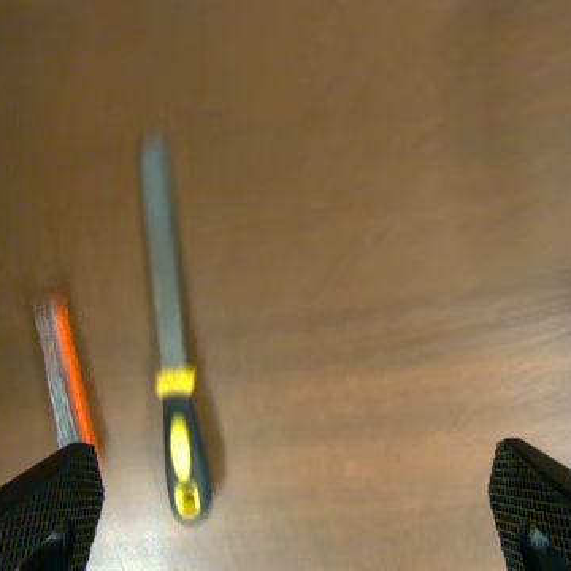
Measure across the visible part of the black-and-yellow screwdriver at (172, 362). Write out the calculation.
Actual size ≈ 25.3 cm
Edge pixels: (142, 143), (194, 520)
Apparent size = √((194 - 142)² + (520 - 143)²) = 381 px
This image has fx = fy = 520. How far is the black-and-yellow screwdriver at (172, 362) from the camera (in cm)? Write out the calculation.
Depth = focal length · actual size / apparent size = 520 · 25.3 / 381 = 34.5 cm
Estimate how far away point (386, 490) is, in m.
0.350
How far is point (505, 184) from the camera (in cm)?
32.1
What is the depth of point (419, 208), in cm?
32.6
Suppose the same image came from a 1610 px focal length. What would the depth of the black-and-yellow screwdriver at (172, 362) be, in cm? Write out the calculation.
Depth = focal length · actual size / apparent size = 1610 · 25.3 / 381 = 106.9 cm
